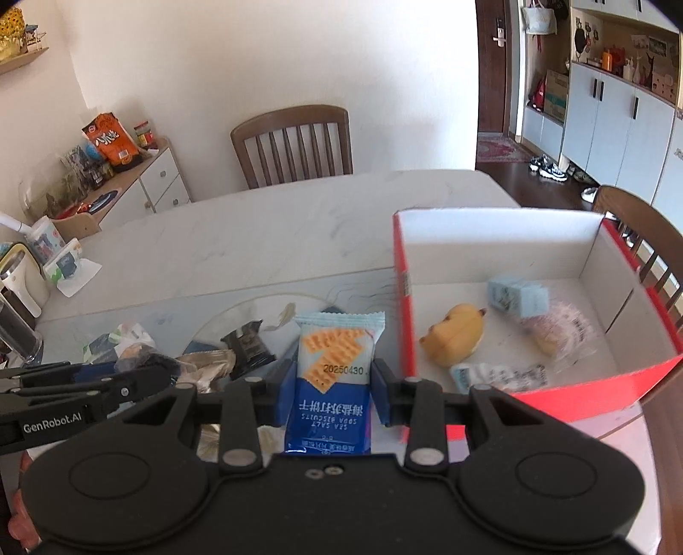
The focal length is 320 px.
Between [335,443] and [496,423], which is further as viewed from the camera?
[335,443]

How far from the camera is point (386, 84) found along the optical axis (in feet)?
3.330

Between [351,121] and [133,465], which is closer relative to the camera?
[133,465]

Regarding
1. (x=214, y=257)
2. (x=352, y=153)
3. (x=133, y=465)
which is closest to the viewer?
(x=133, y=465)

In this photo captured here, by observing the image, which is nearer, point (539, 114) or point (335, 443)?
point (335, 443)

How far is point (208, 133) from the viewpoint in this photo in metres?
1.106

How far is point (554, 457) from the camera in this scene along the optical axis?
4.8 centimetres

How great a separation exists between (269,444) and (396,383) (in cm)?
21.1

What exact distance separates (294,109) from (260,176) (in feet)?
1.063

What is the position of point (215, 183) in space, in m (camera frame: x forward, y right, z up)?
(1.272, -0.520, 0.481)

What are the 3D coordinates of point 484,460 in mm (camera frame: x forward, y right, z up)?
(52, 30, -33)

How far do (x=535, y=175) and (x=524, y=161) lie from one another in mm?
246

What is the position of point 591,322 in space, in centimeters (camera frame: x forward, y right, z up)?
(31.1, 32.9, -3.7)

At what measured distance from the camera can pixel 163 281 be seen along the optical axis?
1.597 feet

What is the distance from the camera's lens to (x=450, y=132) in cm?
115.4

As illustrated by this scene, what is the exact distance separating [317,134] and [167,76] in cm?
66.6

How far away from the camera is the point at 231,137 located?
41.93 inches

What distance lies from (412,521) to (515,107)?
3.283 metres

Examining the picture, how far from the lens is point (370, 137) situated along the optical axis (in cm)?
117.5

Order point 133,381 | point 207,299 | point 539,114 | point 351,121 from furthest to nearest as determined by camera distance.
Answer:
point 539,114 > point 351,121 > point 207,299 > point 133,381

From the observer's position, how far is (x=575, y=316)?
0.271m

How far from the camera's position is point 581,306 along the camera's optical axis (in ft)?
1.080

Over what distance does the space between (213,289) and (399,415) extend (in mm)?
409
